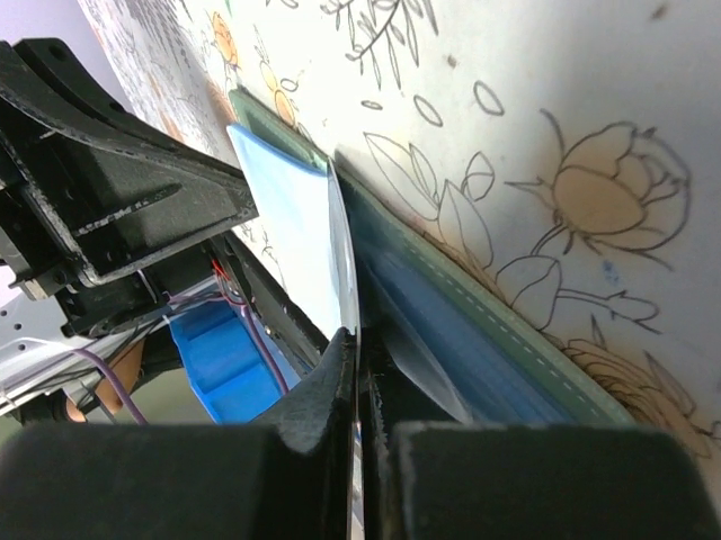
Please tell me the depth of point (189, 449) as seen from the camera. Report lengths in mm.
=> 33 mm
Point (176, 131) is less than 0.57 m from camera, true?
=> Yep
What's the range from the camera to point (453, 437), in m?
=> 0.033 m
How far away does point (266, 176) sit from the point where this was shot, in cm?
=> 16.8 cm
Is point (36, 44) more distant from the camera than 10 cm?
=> Yep
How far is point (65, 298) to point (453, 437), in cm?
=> 48.8 cm
